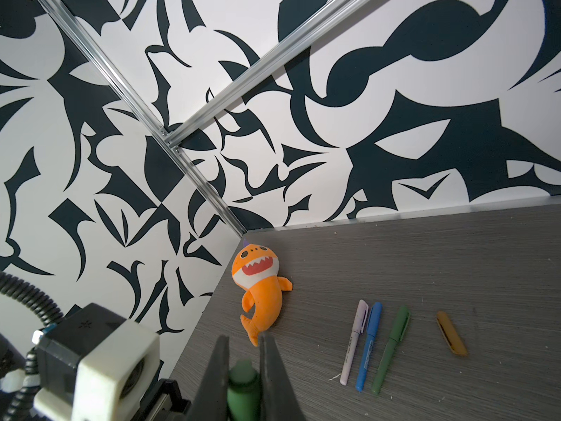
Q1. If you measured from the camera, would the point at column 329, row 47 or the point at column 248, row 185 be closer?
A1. the point at column 329, row 47

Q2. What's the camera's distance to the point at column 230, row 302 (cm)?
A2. 66.0 centimeters

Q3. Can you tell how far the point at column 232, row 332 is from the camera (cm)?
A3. 58.3 centimeters

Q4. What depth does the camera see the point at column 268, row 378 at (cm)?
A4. 6.9 centimeters

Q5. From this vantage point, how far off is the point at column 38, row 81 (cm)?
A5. 48.3 centimeters

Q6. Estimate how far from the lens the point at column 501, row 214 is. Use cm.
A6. 47.5 centimeters

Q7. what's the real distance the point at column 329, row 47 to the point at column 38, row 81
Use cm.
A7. 66.0 centimeters

